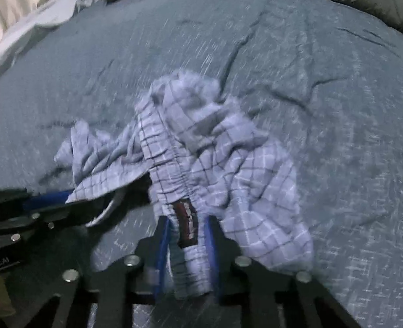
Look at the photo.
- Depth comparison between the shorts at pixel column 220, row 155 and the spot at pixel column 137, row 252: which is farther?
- the shorts at pixel column 220, row 155
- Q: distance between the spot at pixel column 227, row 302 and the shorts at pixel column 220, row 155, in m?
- 0.080 m
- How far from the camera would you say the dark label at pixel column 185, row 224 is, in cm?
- 11.3 cm
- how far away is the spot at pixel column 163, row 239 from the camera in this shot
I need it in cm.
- 9.0 cm
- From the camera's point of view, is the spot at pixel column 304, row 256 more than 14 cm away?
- no
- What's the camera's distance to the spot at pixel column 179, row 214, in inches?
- 4.5 in
